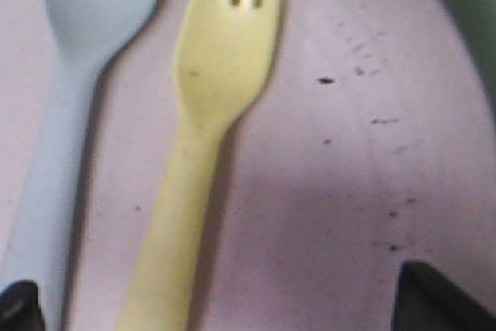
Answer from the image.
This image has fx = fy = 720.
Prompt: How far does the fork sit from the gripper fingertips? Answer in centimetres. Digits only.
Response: 8.9

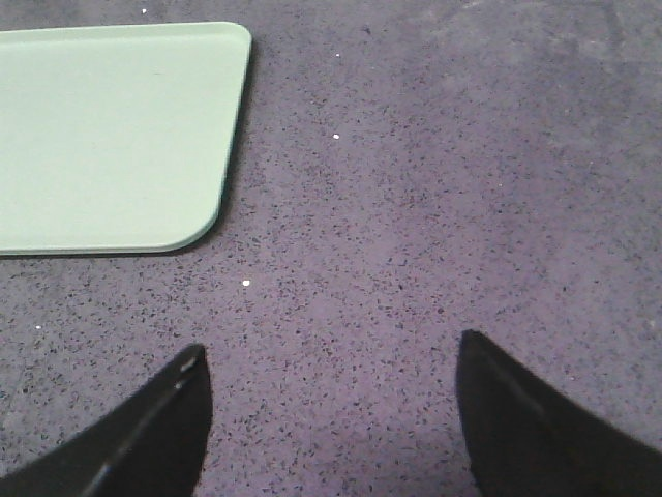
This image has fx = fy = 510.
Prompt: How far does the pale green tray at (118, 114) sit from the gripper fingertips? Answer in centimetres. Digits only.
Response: 37.3

